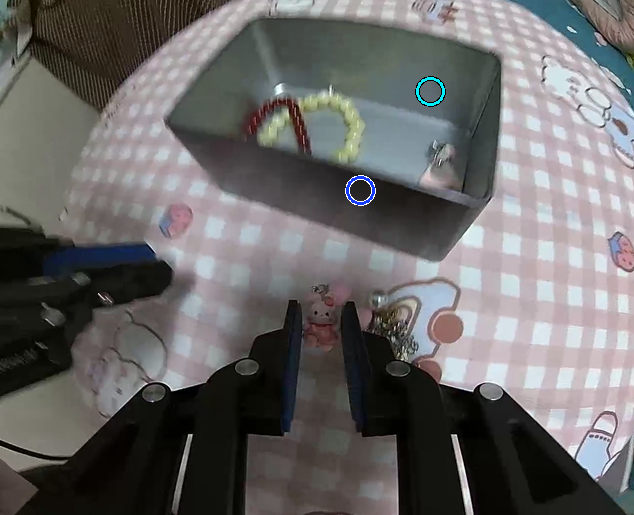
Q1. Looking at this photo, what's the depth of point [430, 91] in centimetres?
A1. 15.0cm

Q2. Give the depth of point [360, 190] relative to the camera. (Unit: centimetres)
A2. 10.9cm

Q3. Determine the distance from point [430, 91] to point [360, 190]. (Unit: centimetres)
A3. 9.7cm

